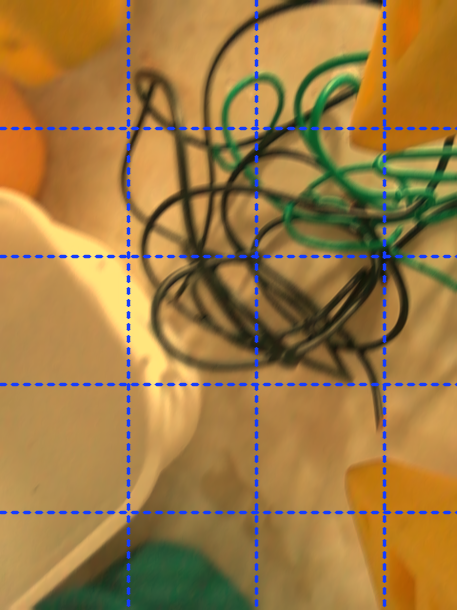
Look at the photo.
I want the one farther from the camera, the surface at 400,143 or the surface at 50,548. The surface at 50,548
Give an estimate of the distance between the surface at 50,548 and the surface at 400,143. 272 millimetres
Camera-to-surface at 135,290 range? 193 millimetres
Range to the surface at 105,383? 215 millimetres
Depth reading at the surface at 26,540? 232 millimetres
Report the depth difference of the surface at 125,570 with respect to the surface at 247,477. -25 millimetres
